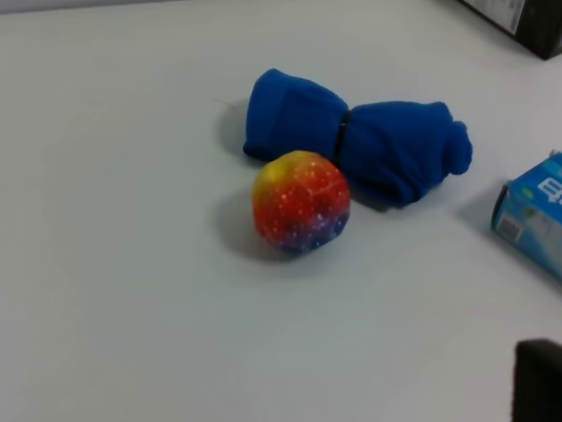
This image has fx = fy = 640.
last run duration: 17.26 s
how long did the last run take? 17.26 s
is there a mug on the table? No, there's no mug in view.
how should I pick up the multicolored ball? Grip gently around its middle so it doesn't roll.
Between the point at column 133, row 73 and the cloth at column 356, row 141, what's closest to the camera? The cloth at column 356, row 141.
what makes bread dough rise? Yeast, by giving off gas
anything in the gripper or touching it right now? No, the gripper isn't holding or touching anything.
